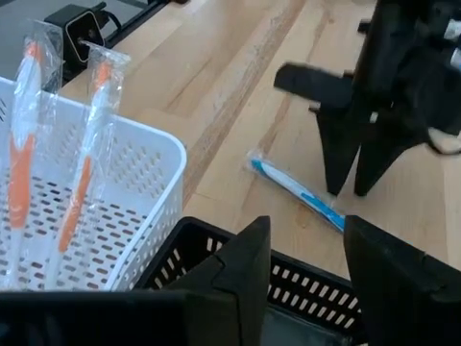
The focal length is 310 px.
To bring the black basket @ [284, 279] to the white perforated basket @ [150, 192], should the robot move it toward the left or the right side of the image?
Left.

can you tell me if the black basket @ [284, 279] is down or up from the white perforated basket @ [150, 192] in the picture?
Down.

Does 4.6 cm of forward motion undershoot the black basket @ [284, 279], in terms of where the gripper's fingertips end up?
Yes.

